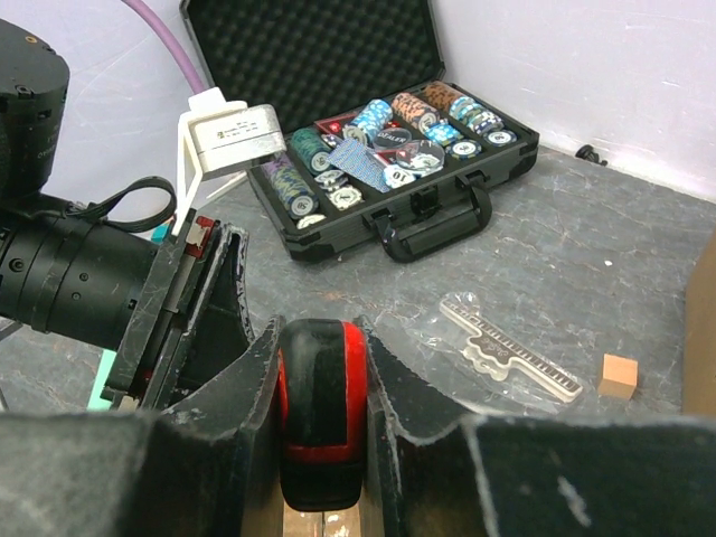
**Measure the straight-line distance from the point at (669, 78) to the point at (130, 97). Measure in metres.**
Best guess: 0.643 m.

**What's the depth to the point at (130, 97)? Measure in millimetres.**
Depth: 617 mm.

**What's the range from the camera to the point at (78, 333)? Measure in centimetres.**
Roughly 20.9 cm.

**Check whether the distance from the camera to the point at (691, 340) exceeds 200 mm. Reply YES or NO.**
YES

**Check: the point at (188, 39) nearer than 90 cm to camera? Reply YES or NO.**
YES

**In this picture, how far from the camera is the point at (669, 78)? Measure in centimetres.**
Somewhere near 54.7 cm.

